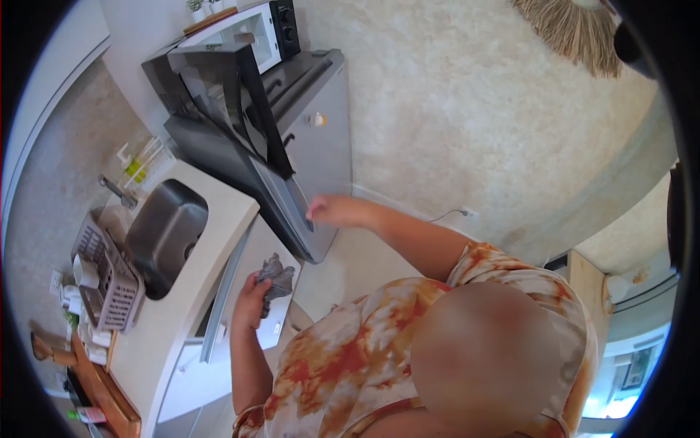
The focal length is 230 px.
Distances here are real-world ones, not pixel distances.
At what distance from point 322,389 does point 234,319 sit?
0.246 metres

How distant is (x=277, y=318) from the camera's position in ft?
3.418

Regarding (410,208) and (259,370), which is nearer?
(259,370)

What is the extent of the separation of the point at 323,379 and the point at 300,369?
0.121ft

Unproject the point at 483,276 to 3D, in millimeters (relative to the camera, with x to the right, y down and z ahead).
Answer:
(179, 73, 241)

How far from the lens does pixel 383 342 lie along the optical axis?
0.694ft

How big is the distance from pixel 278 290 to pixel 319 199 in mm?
207

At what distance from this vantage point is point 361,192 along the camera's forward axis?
1.569m

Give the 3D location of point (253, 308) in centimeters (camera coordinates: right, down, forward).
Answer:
(-16.7, 16.4, 37.1)

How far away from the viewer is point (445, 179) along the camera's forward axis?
42.38 inches

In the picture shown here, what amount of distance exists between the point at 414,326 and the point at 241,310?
1.034 ft

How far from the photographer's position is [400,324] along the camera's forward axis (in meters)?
0.219

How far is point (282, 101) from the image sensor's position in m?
0.507

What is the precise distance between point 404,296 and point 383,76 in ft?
2.747

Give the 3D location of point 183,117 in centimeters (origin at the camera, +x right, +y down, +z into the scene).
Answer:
(-51.1, -32.4, 52.4)

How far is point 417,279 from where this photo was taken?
0.275 meters

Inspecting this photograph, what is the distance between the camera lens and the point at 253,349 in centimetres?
34.0

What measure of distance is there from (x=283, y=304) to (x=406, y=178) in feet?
3.185

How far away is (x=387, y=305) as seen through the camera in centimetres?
25.3
